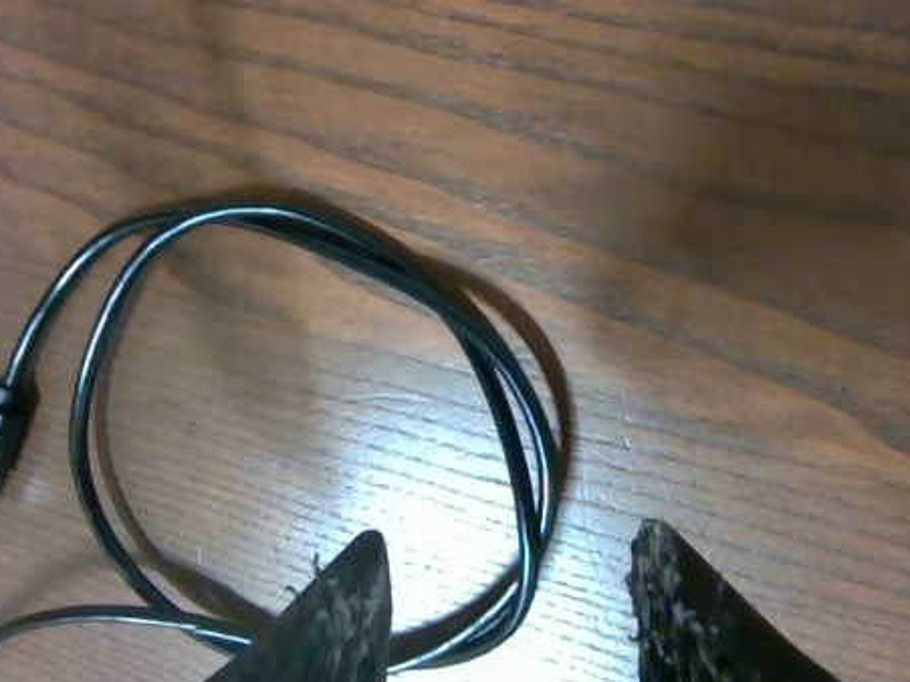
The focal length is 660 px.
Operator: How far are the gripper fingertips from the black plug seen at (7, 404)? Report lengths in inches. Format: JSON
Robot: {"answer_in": 6.6}
